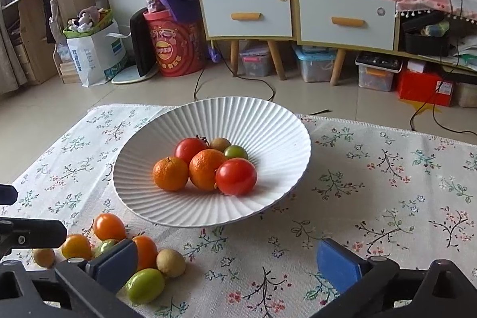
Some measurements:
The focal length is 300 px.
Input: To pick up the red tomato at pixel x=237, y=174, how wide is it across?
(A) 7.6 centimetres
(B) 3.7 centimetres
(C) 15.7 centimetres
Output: B
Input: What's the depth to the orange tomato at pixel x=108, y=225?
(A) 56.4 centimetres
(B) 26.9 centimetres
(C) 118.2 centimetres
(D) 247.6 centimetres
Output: B
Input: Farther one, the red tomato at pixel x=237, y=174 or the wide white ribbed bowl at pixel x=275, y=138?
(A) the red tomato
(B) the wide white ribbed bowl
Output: B
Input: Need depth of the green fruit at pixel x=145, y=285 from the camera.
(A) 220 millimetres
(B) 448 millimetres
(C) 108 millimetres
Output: A
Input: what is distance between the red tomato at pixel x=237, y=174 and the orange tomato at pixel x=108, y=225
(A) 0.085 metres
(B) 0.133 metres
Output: B
